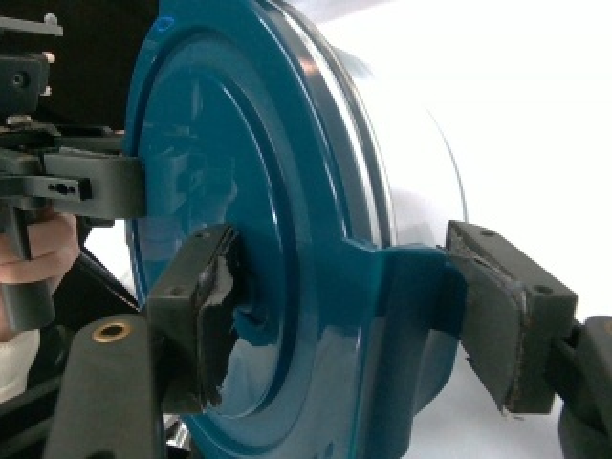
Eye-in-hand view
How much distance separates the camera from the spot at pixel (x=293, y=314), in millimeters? That's 90 millimetres.
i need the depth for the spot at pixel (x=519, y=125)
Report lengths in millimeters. Maybe 163 millimetres.
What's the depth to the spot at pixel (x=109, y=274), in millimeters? It's roughly 427 millimetres from the lens.
